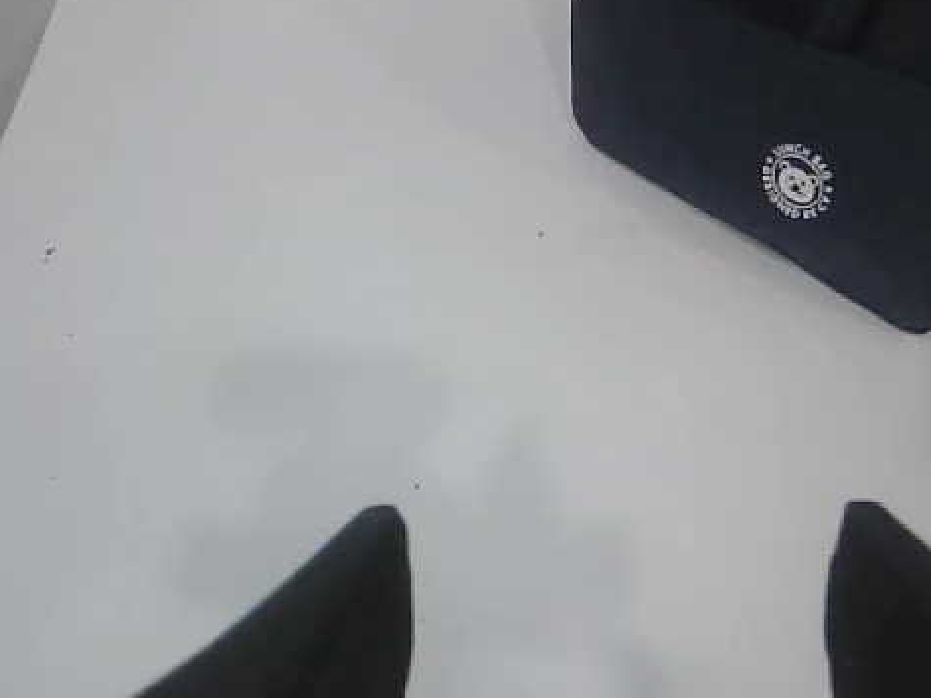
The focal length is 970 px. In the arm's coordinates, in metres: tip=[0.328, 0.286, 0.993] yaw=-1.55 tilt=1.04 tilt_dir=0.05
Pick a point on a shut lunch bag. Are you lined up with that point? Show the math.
Shut lunch bag: at (856, 54)
Where the gripper would land, going straight down: below the image
Gap right in the image ≈ 0.084 m
Gap up in the image ≈ 0.253 m
Image right, in the arm's axes = (cos(yaw), sin(yaw)) = (cos(-1.55), sin(-1.55)) = (0.021, -1.000)
Image up, in the arm's axes = (-sin(yaw), cos(yaw)) = (1.000, 0.021)
Move = gap right · image right + gap up · image up = 0.084 · (0.021, -1.000) + 0.253 · (1.000, 0.021) = (0.255, -0.079) m
Target = tip + move = (0.328, 0.286) + (0.255, -0.079) = (0.583, 0.207) m
Length of the move = √(0.255² + (-0.079)²) = 0.267 m
Lined up (within 0.02 m)? 0.267 ≥ 0.02, so no
